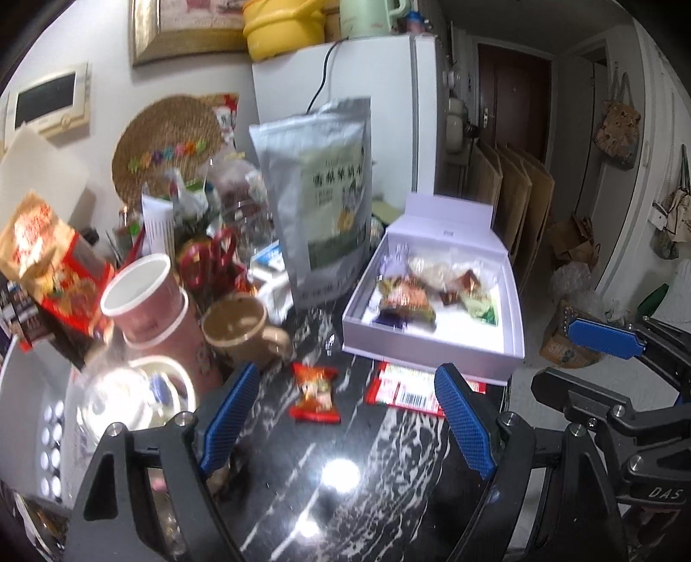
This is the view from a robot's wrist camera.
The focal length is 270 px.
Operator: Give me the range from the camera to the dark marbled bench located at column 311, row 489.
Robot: 21.0 centimetres
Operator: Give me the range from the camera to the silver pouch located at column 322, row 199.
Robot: 32.0 centimetres
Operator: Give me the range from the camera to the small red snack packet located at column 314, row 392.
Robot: 26.9 centimetres
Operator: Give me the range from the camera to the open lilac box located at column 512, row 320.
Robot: 30.7 centimetres
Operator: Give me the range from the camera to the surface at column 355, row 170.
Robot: 34.4 centimetres
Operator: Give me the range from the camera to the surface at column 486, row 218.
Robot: 56.2 centimetres
